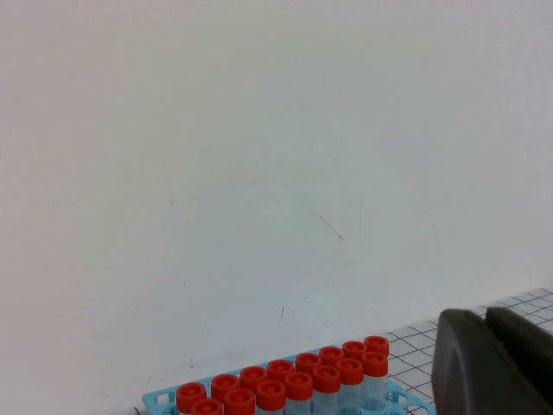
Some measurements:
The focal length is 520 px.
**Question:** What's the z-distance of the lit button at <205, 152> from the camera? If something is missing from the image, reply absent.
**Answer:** absent

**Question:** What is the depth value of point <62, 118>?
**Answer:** approximately 58.3 cm

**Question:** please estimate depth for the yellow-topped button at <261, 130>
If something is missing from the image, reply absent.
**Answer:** absent

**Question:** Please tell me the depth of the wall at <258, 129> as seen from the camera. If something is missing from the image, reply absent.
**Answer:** approximately 70.6 cm

